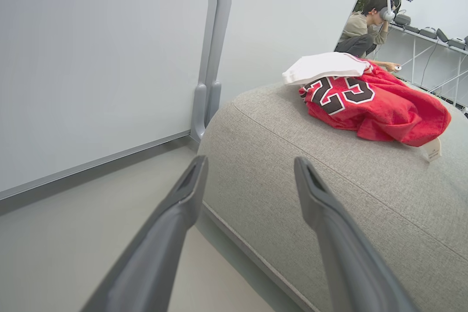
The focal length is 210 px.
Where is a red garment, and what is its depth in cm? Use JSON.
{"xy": [368, 103], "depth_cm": 29.2}
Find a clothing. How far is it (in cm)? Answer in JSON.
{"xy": [356, 45], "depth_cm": 194.2}
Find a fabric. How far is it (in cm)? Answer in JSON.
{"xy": [438, 212], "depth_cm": 25.0}
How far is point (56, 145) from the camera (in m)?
0.421
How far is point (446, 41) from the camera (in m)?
2.616
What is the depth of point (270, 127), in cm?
33.7
